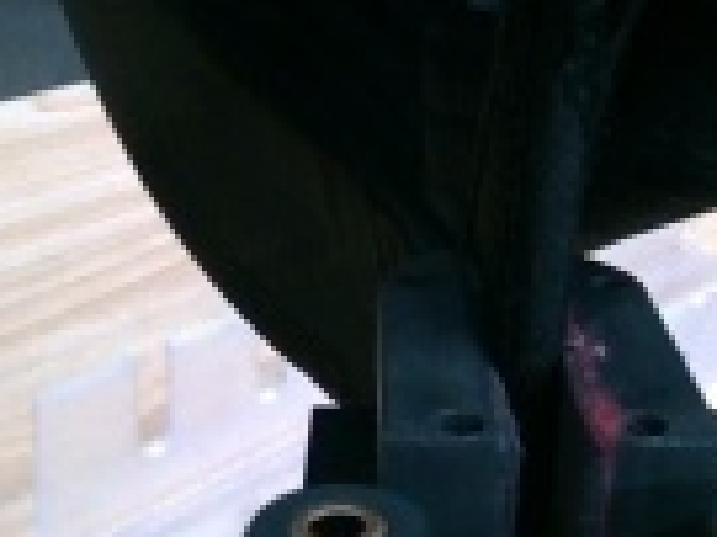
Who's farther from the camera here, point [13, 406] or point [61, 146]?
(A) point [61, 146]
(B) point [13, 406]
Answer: A
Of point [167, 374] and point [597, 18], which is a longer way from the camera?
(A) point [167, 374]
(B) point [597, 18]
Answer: A
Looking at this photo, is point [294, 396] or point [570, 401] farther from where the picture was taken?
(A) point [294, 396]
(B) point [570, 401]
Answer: A
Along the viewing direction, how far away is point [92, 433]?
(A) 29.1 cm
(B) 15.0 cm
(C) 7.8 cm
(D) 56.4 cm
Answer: A
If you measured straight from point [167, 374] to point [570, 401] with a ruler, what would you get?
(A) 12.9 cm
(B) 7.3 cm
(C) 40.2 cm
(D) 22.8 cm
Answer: D
